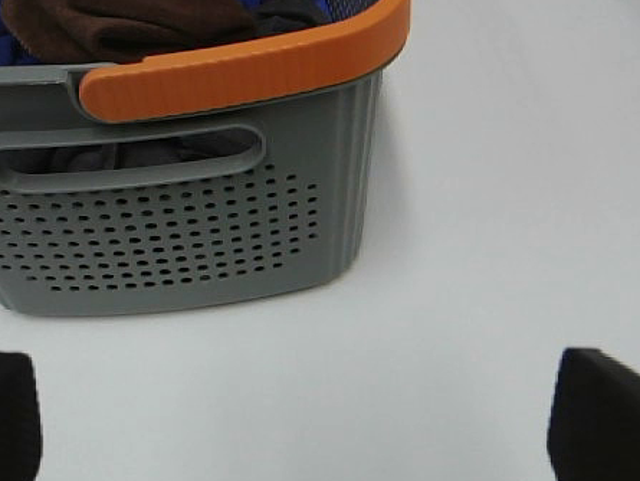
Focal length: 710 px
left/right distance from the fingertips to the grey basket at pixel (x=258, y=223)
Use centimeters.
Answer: 1.6 to the left
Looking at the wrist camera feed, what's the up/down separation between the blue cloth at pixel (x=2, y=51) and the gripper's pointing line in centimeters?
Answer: 0.9 up
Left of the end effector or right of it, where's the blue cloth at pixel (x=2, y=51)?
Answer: left
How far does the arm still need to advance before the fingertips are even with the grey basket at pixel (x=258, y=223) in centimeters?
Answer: 24.0
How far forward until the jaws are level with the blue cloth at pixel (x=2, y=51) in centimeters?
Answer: 35.6
